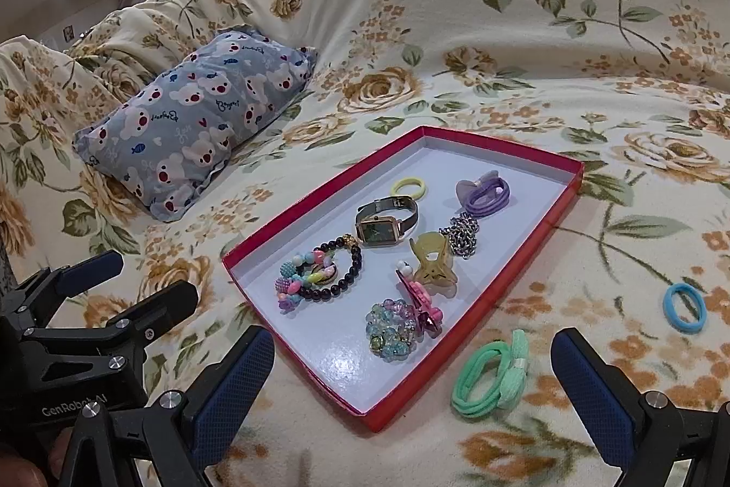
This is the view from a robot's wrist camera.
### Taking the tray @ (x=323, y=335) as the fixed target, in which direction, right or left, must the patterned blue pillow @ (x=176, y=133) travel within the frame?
right

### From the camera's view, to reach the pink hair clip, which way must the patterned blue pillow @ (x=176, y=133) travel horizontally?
right

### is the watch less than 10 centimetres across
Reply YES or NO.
YES

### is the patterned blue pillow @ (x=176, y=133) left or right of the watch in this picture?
left

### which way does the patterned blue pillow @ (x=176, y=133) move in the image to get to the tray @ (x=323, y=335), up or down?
down

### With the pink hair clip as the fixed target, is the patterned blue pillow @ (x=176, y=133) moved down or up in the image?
down

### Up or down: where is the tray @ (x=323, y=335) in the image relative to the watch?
down

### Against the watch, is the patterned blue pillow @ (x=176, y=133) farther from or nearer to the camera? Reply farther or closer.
farther

